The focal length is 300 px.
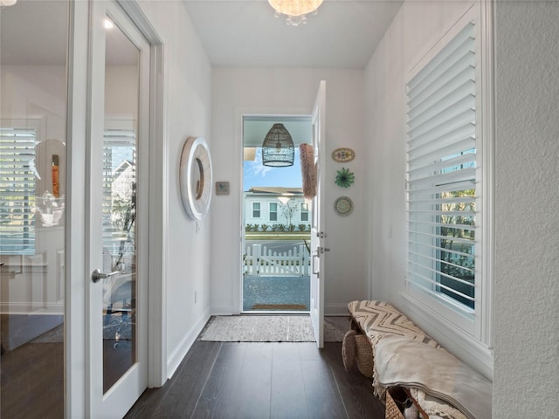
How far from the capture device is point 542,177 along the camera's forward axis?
0.50 meters

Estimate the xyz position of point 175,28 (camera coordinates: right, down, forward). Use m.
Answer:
(-0.80, -1.40, 2.31)

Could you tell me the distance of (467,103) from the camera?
157cm

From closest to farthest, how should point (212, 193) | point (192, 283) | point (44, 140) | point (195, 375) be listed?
point (44, 140) → point (195, 375) → point (192, 283) → point (212, 193)

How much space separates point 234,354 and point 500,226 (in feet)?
8.04

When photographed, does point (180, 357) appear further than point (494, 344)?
Yes

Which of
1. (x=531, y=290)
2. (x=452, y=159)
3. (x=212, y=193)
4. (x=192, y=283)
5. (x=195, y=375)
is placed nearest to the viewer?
(x=531, y=290)

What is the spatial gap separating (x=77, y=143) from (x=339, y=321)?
300cm

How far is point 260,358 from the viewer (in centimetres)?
251

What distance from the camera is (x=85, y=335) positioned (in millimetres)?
1363

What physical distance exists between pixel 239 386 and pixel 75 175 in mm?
1707

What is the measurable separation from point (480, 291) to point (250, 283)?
4174mm

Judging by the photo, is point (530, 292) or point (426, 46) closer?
point (530, 292)

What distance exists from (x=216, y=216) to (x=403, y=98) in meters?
2.30

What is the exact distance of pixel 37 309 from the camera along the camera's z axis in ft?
3.60

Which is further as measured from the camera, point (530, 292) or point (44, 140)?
point (44, 140)

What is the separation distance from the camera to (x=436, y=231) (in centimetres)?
204

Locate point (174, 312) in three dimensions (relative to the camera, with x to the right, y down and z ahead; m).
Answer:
(-0.81, 0.79, 2.32)

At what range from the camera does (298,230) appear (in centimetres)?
546

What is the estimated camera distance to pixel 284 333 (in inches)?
118

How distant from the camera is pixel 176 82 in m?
2.37

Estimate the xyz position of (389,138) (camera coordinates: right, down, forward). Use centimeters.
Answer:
(101, -65, 276)

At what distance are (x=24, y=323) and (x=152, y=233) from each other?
1016 millimetres
